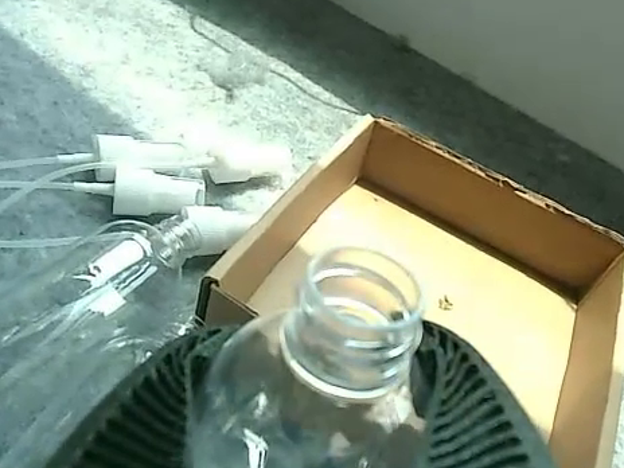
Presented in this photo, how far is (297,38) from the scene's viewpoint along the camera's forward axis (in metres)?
0.451

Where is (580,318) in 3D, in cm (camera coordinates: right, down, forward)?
(13.4, 4.2, 30.0)

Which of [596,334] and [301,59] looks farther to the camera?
[301,59]

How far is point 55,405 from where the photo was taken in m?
0.219

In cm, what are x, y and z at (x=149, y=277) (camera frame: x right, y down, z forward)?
(-7.0, 1.9, 26.6)

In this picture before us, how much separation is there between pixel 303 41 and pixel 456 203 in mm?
197

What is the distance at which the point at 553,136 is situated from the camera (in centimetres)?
44.0

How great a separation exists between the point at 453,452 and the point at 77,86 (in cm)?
32.1

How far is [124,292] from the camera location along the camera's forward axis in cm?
25.8

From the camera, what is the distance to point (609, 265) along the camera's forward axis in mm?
302

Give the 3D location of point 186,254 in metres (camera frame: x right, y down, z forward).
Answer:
(-0.056, 0.009, 0.274)

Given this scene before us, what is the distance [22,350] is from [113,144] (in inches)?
4.21

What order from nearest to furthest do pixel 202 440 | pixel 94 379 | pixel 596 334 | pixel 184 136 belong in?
pixel 202 440 → pixel 94 379 → pixel 596 334 → pixel 184 136

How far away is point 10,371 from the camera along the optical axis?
224 mm

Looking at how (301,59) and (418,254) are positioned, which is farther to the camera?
(301,59)

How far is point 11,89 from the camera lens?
0.332 m

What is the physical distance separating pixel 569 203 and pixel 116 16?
0.324 meters

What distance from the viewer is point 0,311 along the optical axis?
0.239 m

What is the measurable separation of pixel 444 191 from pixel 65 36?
0.251 m

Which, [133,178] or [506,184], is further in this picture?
[506,184]

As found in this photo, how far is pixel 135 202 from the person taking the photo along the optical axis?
0.911 feet

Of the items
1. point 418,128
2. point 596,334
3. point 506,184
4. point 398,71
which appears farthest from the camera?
point 398,71

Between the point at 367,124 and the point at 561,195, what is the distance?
15.5 cm
